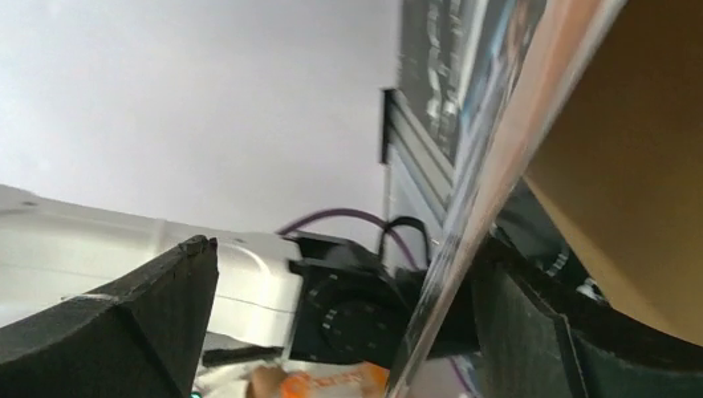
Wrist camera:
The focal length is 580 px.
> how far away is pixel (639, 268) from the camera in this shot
Roughly 23.7 centimetres
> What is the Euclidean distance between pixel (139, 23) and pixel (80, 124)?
Roughly 12.5 centimetres
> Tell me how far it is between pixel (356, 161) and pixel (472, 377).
Roughly 29.5 centimetres
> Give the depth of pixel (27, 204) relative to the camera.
Roughly 33.1 centimetres
